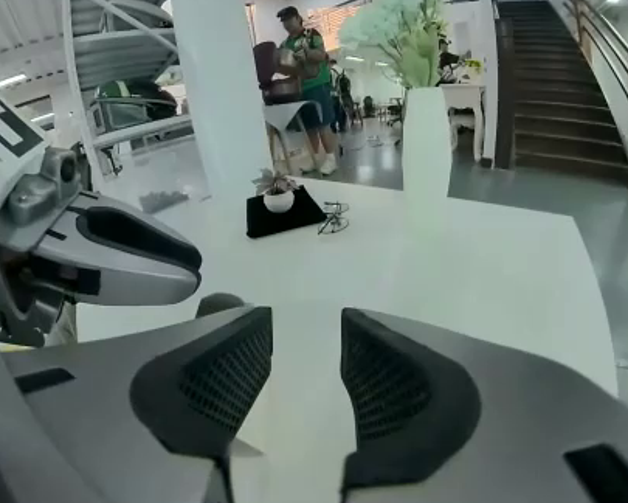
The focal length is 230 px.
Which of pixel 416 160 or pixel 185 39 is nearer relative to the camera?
pixel 416 160

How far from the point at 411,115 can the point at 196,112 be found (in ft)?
2.92

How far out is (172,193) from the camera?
104.3 cm

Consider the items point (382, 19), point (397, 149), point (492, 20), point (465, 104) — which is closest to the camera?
point (382, 19)

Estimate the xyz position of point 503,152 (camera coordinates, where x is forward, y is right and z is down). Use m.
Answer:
(1.640, 1.707, -0.783)

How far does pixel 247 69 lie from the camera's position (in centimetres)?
75.5

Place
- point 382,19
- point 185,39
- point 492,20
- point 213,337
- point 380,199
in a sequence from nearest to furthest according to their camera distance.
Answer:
point 213,337, point 382,19, point 380,199, point 185,39, point 492,20

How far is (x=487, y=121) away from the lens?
1602 millimetres

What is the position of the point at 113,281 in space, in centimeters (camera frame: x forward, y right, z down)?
(11.3, -11.4, 2.3)

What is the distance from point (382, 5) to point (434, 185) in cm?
25.2

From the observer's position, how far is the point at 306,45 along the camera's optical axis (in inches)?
52.14

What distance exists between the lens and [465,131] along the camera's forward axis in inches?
95.09

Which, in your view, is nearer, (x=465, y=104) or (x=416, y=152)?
(x=416, y=152)

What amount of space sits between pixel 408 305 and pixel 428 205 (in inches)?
6.78

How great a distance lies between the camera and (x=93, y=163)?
26.22 inches

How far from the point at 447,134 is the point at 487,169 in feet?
6.98

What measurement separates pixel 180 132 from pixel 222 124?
1.693ft

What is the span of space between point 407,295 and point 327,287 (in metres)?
0.09

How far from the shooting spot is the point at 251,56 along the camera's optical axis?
0.74 meters

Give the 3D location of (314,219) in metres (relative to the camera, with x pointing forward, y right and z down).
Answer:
(0.425, 0.000, -0.057)

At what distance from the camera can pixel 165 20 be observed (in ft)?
2.16

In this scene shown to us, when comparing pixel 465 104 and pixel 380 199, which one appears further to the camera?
pixel 465 104

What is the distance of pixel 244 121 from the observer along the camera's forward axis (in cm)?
85.4
